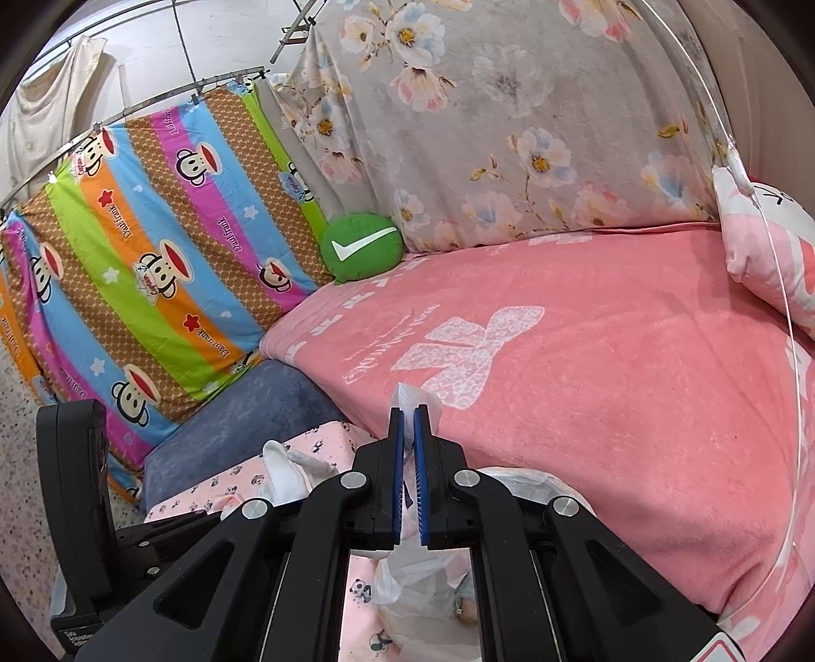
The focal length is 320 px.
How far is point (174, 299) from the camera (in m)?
0.875
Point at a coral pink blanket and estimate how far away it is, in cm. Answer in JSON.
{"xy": [612, 364], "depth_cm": 36.6}
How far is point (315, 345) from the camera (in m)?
0.874
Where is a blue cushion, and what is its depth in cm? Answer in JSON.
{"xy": [273, 403], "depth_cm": 84.9}
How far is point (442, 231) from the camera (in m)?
1.116
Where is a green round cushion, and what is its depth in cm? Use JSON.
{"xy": [360, 247], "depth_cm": 124.7}
